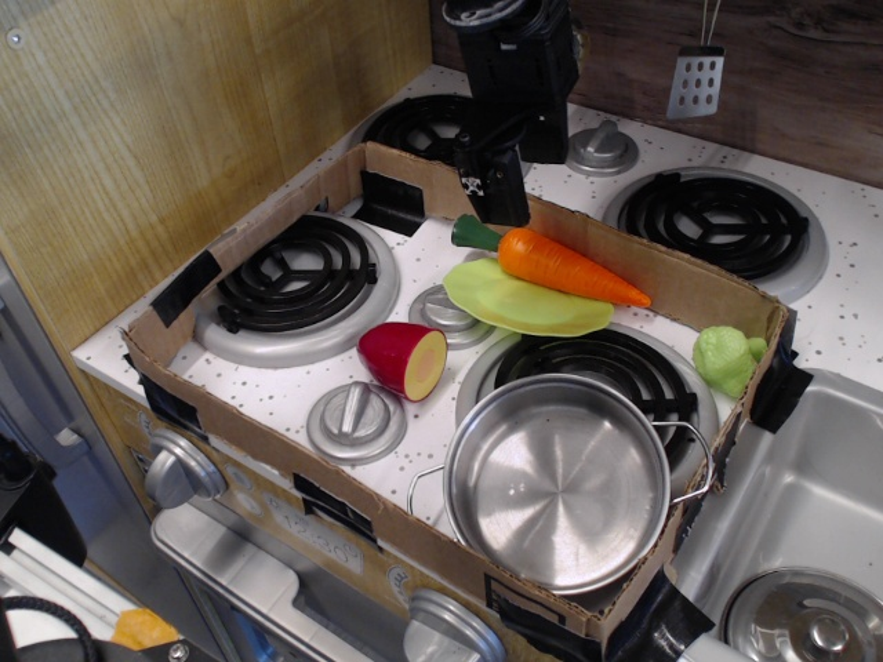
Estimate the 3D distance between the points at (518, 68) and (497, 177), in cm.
5.1
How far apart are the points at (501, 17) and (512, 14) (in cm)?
0.5
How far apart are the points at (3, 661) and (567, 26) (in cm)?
33.0
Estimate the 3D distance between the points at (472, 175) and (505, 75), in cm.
4.9
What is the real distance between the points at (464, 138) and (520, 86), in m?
0.037
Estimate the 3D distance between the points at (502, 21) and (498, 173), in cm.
6.9
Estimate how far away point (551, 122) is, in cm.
45.3
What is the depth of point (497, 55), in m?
0.387
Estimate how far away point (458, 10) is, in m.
0.380
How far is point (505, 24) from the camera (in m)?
0.372
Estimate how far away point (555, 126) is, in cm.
45.4
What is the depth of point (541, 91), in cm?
39.0
